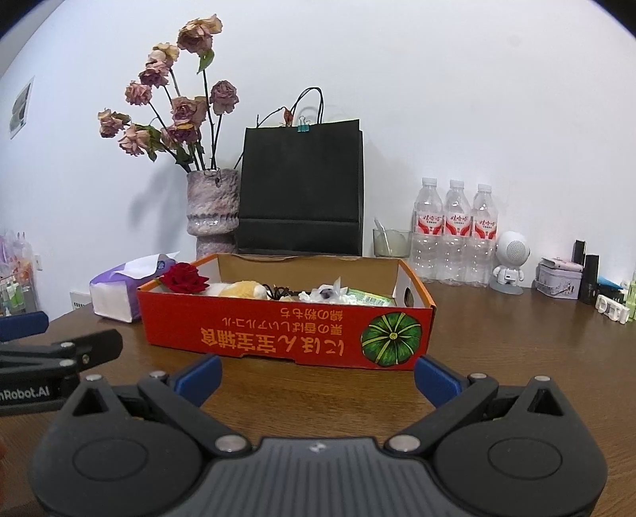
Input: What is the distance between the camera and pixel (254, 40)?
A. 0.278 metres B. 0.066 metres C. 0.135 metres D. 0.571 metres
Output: D.
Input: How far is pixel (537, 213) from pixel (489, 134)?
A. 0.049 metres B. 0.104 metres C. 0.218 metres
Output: C.
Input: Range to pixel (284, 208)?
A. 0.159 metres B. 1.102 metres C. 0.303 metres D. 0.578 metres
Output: D.
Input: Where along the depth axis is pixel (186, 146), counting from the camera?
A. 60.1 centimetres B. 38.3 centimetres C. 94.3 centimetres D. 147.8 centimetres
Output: A.
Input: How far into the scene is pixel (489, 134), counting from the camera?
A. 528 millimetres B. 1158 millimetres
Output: A.
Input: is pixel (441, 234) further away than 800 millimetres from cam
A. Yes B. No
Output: B.
